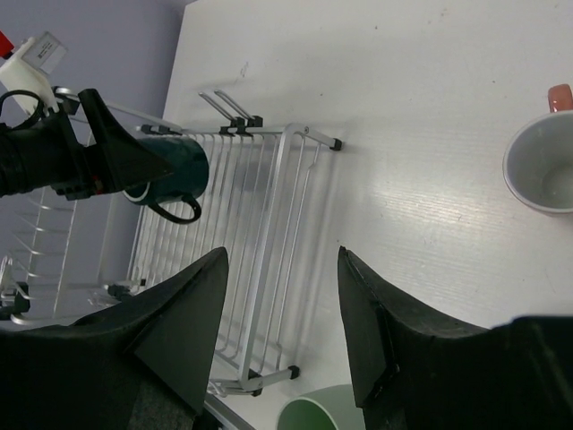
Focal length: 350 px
If a tag for the gripper must sit beside it facing away from the mug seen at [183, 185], should it go on the gripper's left or right side?
=> right
If this shot were displayed unmirrored, unlike a selfie preview, is the mug on the left or right of the cup?
=> left
A rangefinder aimed at the cup accidentally measured the mug instead. Is the resulting reading for the cup too low or too high?
=> too high
With focus locked on the mug, does the cup sit behind the focus or in front of the focus?
=> in front of the focus
